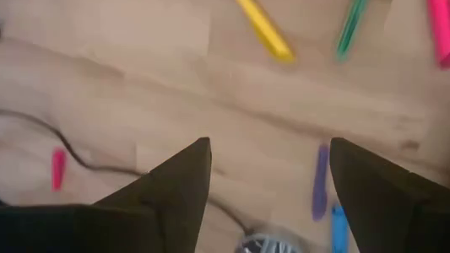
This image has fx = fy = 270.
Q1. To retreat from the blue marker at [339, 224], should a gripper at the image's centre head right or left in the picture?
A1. Left

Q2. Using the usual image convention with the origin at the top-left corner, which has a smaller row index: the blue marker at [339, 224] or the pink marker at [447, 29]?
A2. The pink marker

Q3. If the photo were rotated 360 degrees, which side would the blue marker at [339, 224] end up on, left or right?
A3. Right

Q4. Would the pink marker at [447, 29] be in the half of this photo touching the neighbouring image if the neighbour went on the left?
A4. No

